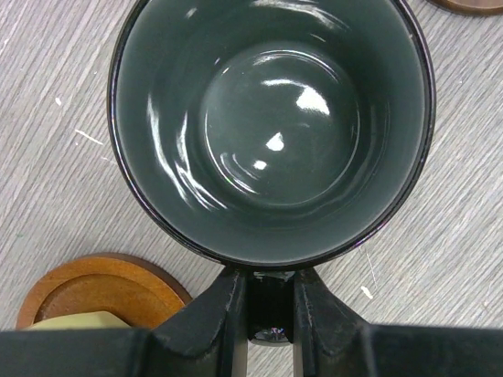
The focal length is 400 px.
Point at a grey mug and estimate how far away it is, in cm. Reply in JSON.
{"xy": [271, 119], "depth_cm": 13.2}
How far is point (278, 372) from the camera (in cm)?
22.2
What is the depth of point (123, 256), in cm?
21.7
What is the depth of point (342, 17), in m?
0.113
